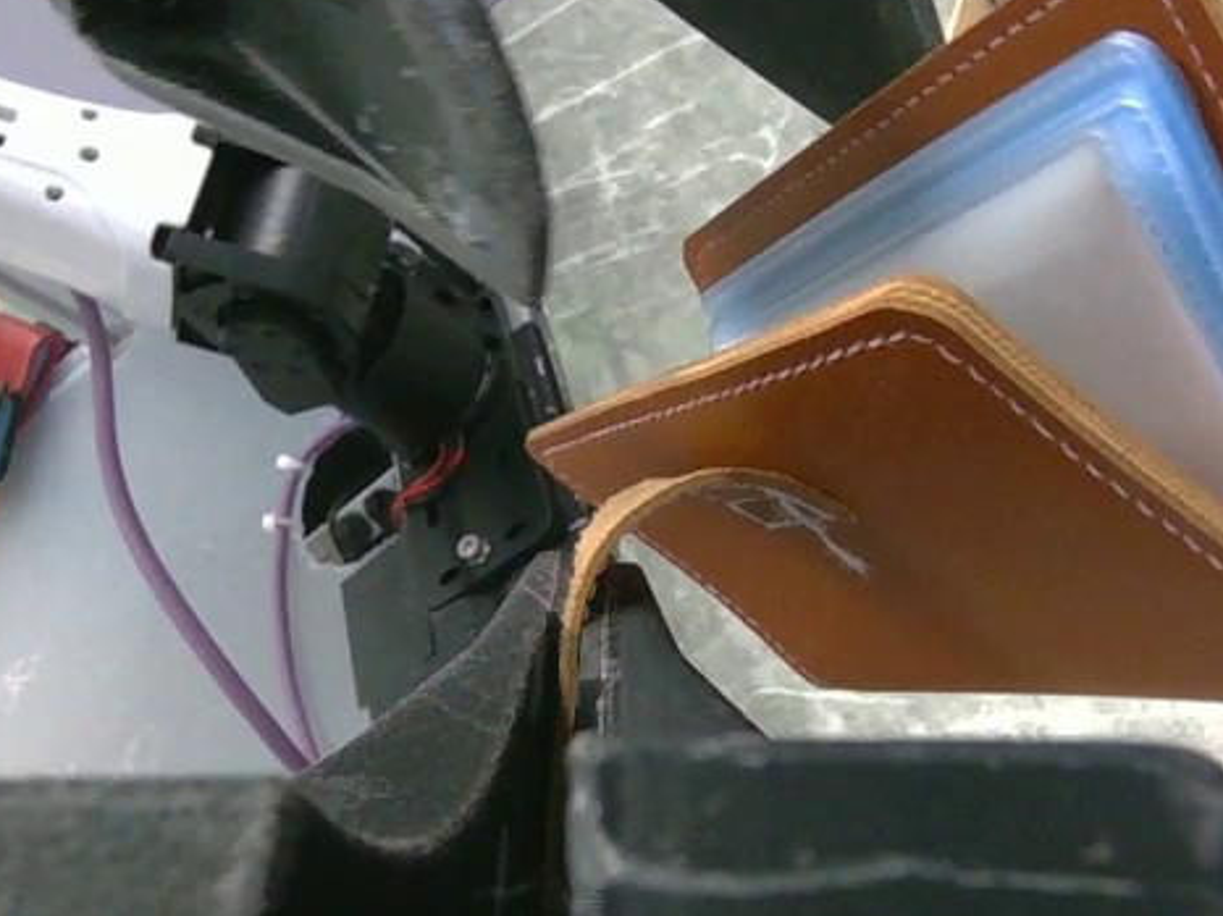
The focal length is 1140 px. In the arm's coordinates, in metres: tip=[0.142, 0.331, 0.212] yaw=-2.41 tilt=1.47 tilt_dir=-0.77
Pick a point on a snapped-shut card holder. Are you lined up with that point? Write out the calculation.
Snapped-shut card holder: at (1037, 463)
Spot straight below the gripper: (1052, 875)
Error right in the image ≈ 0.061 m
Error up in the image ≈ -0.011 m (as if seen from straight overhead; perspective puts the point's pixel above the landing spot)
Image right, in the arm's axes = (cos(yaw), sin(yaw)) = (cos(-2.41), sin(-2.41)) = (-0.744, -0.668)
Image up, in the arm's axes = (-sin(yaw), cos(yaw)) = (0.668, -0.744)
Move = error right * image right + error up * image up = 0.061 * (-0.744, -0.668) + (-0.011) * (0.668, -0.744) = (-0.053, -0.033) m
New position = tip + move = (0.142, 0.331) + (-0.053, -0.033) = (0.089, 0.298) m
Length of the move = sqrt((-0.053)^2 + (-0.033)^2) = 0.062 m
Lined up (within 0.02 m)? 0.062 >= 0.02, so no
